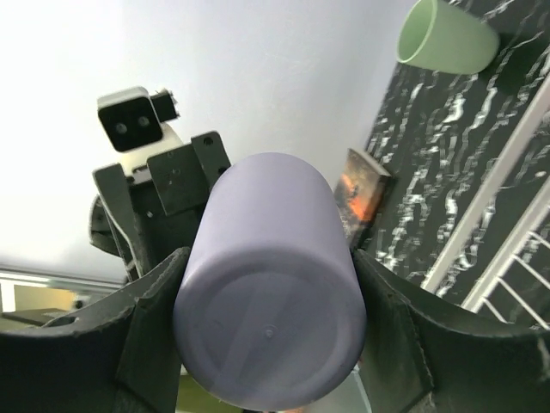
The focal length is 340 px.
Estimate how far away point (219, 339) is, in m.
0.10
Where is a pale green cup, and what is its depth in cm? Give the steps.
Pixel: (442, 38)
Opposite edges: (403, 27), (497, 50)
Apparent size = √((497 - 403)² + (50 - 27)²) = 97 px
Actual size ≈ 11.9 cm
Depth = focal length × actual size / apparent size = 340 × 11.9 / 97 = 41.7 cm
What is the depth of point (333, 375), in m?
0.11
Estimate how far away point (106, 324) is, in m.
0.07
